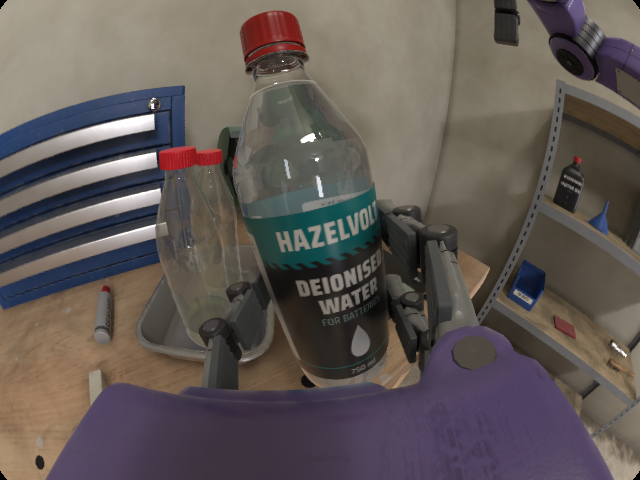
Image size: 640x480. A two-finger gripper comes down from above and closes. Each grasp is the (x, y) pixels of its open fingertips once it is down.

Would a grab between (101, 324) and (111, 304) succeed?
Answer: No

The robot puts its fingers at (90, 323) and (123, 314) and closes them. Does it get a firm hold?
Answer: Yes

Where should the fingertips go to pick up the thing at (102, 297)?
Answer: [[92, 317], [121, 310]]

